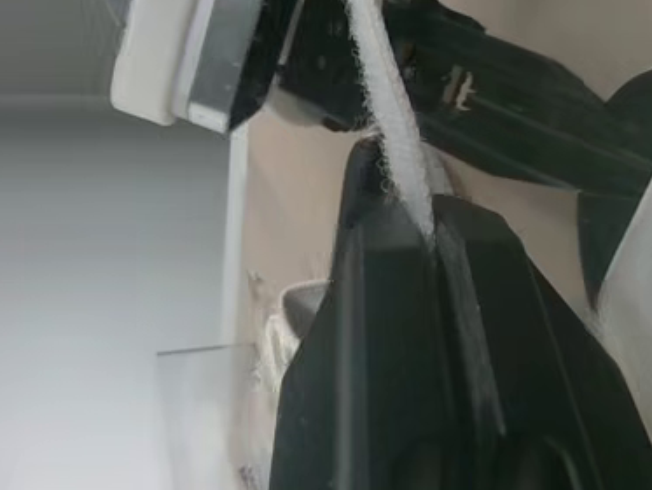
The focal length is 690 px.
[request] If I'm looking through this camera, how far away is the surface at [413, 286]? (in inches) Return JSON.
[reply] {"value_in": 2.7}
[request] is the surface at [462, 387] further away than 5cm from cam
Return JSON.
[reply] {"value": true}
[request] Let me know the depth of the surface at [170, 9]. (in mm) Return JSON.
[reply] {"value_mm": 136}
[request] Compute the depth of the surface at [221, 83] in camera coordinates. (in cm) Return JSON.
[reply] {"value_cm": 14.1}
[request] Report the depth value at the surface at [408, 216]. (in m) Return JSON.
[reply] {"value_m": 0.082}
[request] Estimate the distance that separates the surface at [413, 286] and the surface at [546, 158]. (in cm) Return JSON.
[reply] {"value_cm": 10.9}
